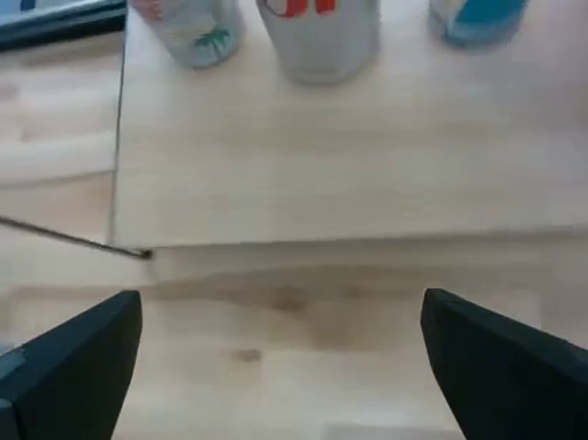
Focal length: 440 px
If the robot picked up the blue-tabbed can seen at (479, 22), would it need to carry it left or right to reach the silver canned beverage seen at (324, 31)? left
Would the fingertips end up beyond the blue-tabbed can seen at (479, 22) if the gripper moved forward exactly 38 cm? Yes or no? yes
